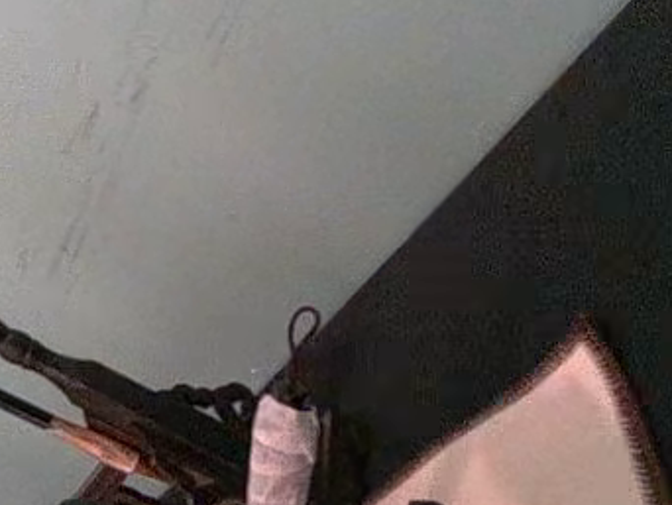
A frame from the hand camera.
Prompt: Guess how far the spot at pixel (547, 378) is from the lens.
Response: 10.8 inches

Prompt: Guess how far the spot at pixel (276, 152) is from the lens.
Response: 16.2 inches

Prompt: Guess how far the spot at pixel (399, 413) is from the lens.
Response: 13.8 inches

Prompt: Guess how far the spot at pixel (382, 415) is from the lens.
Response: 14.2 inches

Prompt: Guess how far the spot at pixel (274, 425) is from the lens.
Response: 6.7 inches

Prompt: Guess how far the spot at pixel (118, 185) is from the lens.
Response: 16.7 inches

